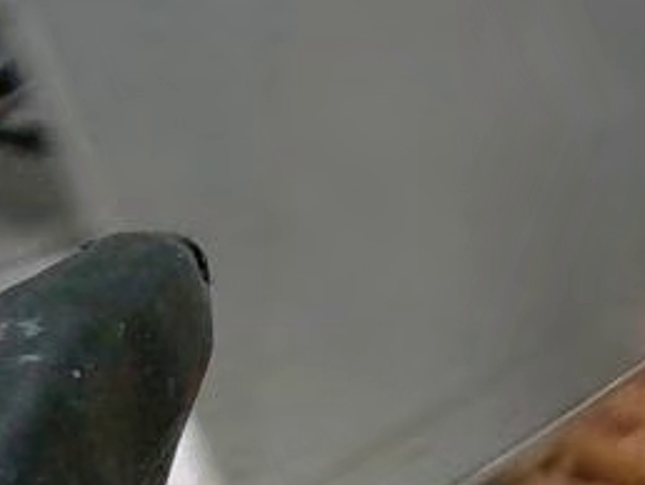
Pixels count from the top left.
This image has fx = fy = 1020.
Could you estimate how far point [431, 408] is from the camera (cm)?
around 66.4cm

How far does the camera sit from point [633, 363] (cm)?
around 76.7cm

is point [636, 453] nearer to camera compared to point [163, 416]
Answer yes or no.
no

